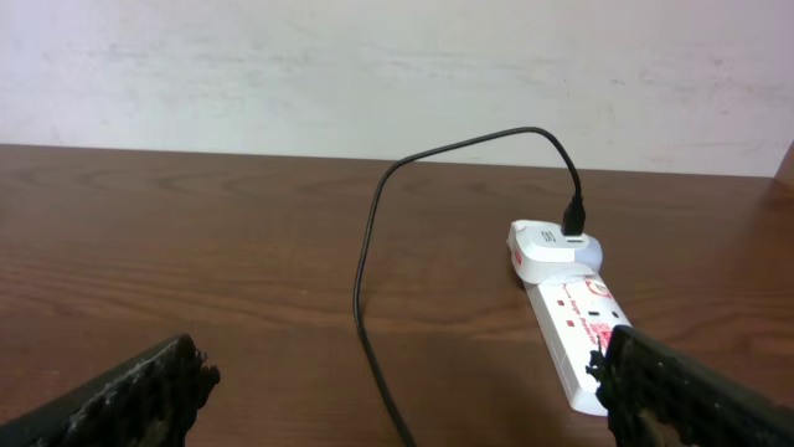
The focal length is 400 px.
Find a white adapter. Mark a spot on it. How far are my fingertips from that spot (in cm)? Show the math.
Where the fingertips would meet: at (392, 369), depth ≈ 9.5 cm
White adapter: at (555, 258), depth ≈ 32.8 cm
Forward = object depth − fingertip depth = 32.8 − 9.5 = 23.3 cm
Right of the fingertips ≈ 13.2 cm
Down from the fingertips ≈ -0.4 cm
Distance = √(forward² + right² + down²) = √(23.3² + 13.2² + (-0.4)²) = 26.8 cm
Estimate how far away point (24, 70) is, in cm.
57.1
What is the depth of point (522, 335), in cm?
31.9
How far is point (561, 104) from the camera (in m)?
0.579
